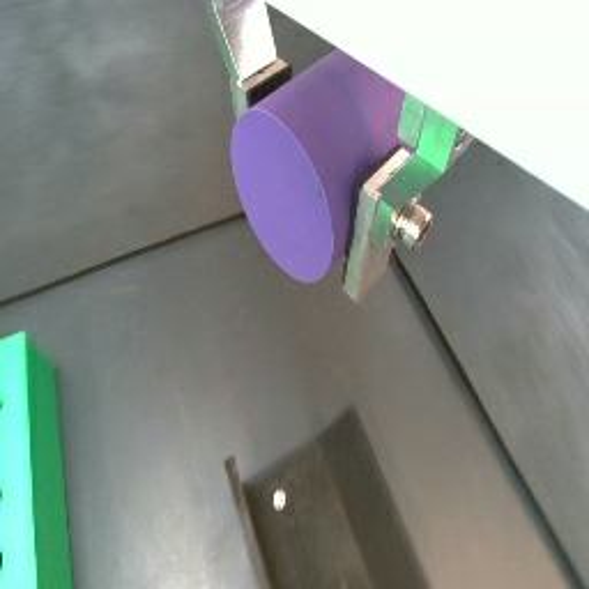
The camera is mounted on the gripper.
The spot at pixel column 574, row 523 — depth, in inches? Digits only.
11
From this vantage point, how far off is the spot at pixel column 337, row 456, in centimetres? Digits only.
29
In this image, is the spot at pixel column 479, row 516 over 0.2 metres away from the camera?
Yes
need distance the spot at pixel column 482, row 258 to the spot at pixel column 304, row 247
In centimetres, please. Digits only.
27
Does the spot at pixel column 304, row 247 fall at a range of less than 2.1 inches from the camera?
No
